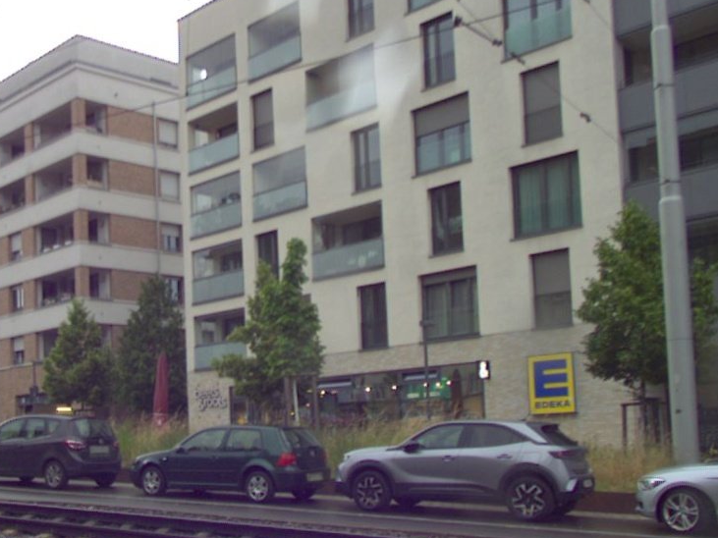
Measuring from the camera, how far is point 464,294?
35.0 m

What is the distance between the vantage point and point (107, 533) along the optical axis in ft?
36.1

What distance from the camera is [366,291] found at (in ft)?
123

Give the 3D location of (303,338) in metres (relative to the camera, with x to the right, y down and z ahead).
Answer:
(-1.25, 1.48, 22.32)

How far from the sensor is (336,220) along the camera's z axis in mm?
39491

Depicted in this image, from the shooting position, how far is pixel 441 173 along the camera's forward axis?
1394 inches

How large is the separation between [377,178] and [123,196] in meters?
19.6

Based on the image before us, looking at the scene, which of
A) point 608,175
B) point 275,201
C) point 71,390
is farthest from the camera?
point 275,201

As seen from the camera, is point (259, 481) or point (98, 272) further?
point (98, 272)

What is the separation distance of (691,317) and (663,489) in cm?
527

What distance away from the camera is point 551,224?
33.0 meters

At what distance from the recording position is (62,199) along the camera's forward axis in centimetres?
5014

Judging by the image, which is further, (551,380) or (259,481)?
(551,380)

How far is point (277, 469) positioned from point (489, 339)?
17145 millimetres

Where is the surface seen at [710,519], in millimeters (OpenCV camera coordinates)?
(4616, 3322, 14338)

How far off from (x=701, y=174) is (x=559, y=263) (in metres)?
4.61

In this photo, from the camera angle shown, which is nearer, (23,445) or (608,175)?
(23,445)

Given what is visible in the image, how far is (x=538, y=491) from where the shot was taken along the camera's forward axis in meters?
15.6

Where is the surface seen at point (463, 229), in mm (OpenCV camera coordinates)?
(3274, -1212, 34627)

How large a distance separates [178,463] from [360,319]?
1923 cm

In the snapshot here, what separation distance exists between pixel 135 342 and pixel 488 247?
20.2 metres

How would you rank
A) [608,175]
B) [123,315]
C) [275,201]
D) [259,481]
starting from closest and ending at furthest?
[259,481]
[608,175]
[275,201]
[123,315]

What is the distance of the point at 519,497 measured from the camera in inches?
621
